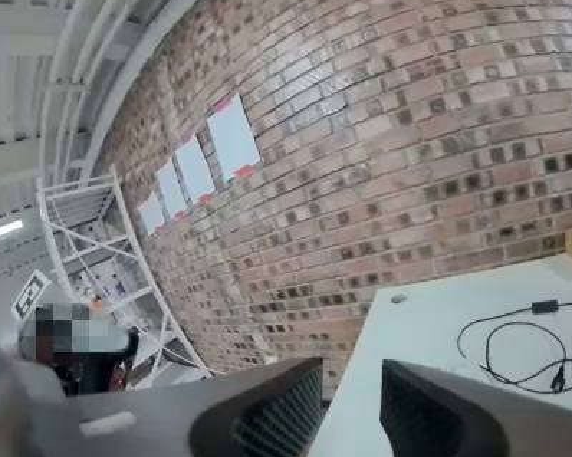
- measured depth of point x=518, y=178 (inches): 15.2
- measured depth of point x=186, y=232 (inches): 49.8
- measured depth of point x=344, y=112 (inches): 25.4
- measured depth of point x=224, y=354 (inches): 57.2
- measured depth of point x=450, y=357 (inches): 11.4
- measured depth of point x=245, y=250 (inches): 40.6
